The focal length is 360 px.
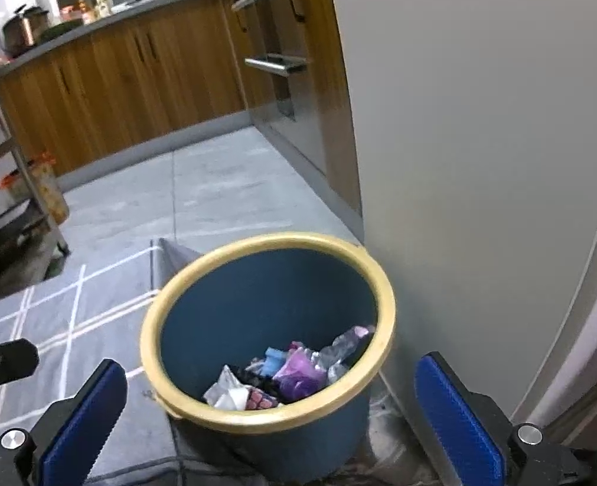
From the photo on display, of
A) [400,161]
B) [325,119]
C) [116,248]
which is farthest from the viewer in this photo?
[116,248]

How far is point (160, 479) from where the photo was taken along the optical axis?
250 mm

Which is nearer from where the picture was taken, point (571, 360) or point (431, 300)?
point (571, 360)

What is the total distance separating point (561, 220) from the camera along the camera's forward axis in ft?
0.52

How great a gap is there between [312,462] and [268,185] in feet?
3.16

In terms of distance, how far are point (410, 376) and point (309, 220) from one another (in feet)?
2.00

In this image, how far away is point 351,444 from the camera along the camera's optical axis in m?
0.41

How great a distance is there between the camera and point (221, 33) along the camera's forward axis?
155.0 cm

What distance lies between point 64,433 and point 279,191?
1.11 m

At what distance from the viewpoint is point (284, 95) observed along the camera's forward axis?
1.03m

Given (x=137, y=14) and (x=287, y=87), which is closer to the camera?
(x=287, y=87)

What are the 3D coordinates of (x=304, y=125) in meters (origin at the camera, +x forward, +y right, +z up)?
(0.937, 0.020, 0.313)

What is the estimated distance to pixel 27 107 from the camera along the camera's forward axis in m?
1.37

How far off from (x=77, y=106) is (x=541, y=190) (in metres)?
1.91

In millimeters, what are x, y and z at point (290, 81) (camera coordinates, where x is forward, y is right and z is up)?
(923, -16, 440)

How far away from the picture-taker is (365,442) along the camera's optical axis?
18.04 inches

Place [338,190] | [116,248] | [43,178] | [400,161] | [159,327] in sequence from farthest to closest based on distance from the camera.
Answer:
[43,178] → [116,248] → [338,190] → [159,327] → [400,161]

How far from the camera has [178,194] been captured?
1300mm

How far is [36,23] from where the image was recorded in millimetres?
1291

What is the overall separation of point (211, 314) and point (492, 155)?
0.37 meters

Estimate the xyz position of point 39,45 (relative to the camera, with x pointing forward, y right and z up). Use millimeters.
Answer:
(1260, -1251, 1005)

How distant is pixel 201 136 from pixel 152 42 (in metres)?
0.56

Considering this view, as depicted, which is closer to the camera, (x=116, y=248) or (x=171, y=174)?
(x=116, y=248)
